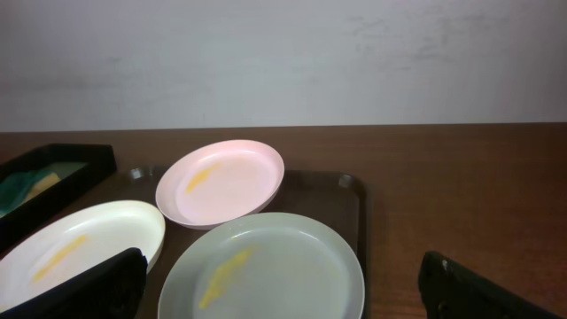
Input: How far from the camera would you say point (368, 151) is? (in cm)
Output: 50.3 cm
Input: How far from the camera would you say point (183, 58) is? (in cm)
Output: 61.2 cm
Input: How far from the camera would you say point (470, 166) is? (in cm)
Output: 43.4 cm
Input: How far from the camera would you say point (334, 210) is? (in cm)
Output: 37.3 cm
Input: How far from the camera would you say point (377, 268) is? (in cm)
Output: 29.1 cm
Input: How far from the camera would you say point (168, 301) is? (in cm)
Output: 26.3 cm
